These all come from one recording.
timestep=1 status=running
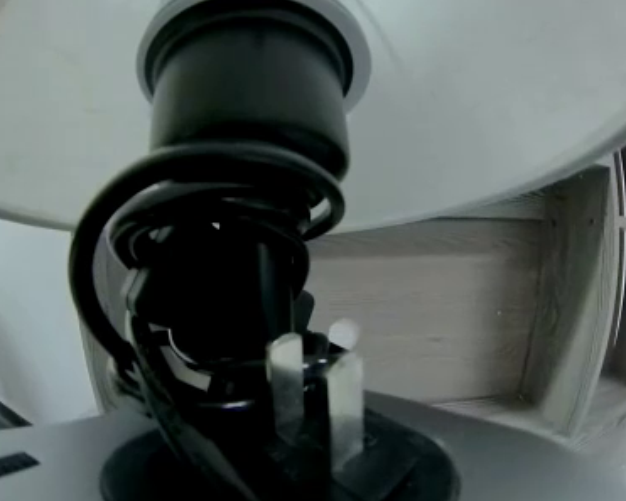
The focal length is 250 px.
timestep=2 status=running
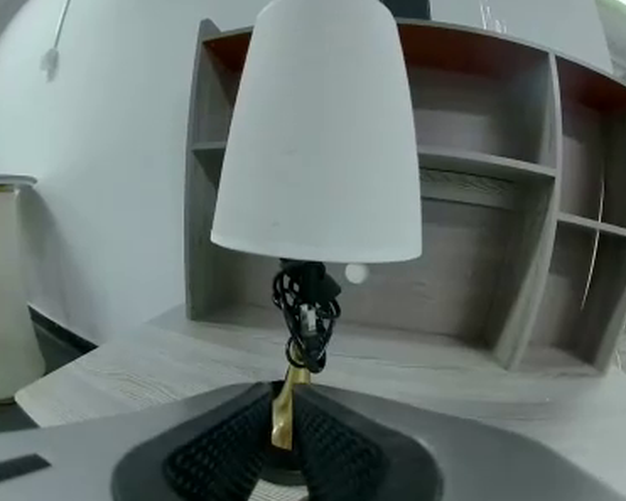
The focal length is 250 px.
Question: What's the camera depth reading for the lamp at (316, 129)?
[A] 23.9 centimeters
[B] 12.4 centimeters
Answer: B

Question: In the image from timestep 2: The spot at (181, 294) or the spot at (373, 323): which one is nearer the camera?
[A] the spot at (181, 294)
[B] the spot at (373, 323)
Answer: B

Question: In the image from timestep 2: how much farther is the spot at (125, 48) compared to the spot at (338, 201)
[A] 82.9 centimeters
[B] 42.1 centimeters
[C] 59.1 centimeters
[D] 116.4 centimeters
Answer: B

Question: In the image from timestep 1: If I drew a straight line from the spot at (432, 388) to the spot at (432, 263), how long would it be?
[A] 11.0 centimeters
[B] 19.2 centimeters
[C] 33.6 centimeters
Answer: B

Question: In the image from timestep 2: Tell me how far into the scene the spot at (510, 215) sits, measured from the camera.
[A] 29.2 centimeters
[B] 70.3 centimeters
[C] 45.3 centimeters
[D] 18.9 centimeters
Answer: C

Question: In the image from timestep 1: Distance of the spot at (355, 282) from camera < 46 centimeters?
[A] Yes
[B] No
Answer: A

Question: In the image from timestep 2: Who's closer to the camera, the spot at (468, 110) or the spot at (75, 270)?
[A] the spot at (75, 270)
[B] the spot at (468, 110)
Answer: B

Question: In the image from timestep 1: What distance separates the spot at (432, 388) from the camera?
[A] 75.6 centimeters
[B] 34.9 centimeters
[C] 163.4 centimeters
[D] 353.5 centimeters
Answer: B

